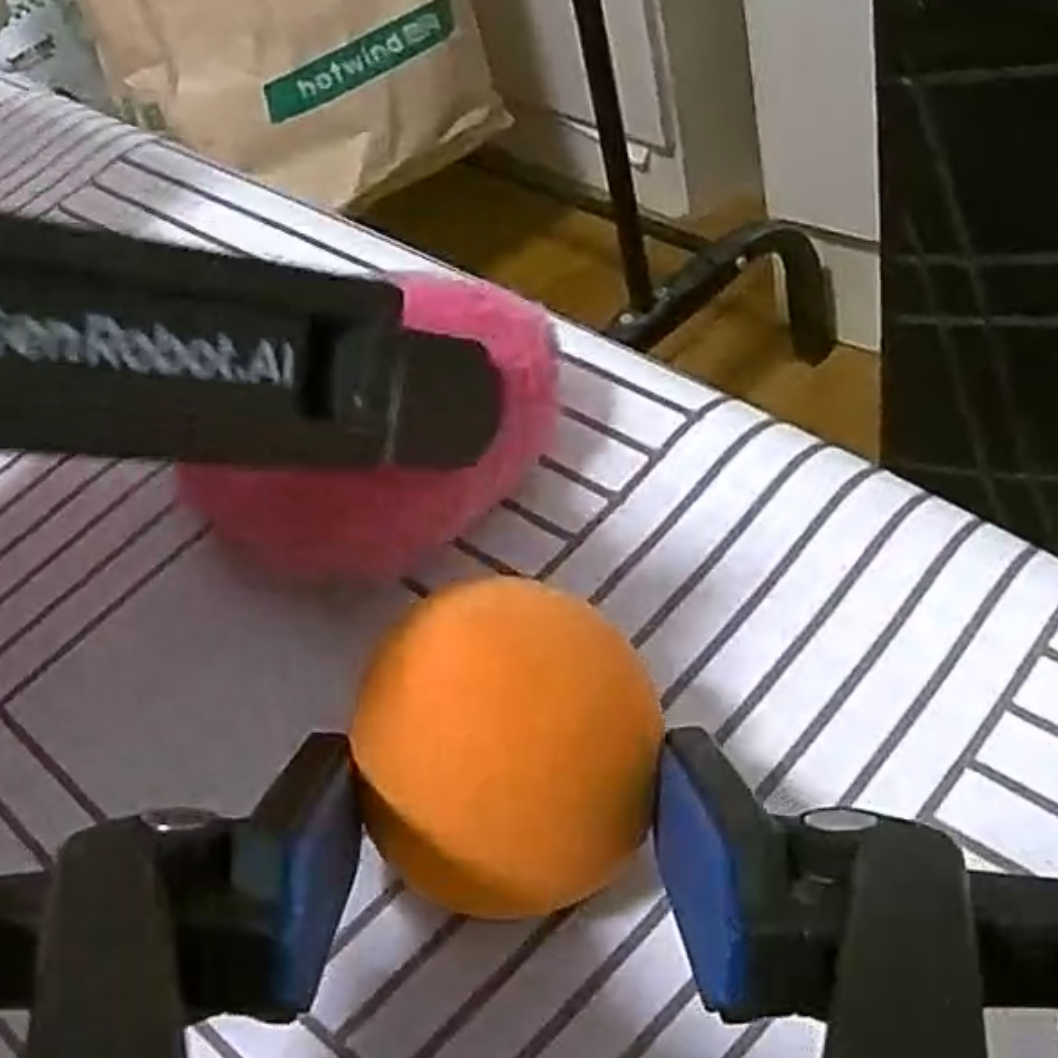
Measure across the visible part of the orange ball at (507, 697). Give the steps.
True size ≈ 3.8 cm
Endpoints: (507, 579), (507, 917)
Size in pixels = 917 - 579 = 338 px
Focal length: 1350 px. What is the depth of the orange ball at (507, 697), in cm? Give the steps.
Depth = focal length × true size / size in pixels = 1350 × 3.8 / 338 = 15.2 cm
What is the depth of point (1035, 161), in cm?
64.6
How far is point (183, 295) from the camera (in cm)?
10.7
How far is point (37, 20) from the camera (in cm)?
107.6
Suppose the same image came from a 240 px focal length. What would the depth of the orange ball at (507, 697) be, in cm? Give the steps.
Depth = focal length × true size / size in pixels = 240 × 3.8 / 338 = 2.7 cm
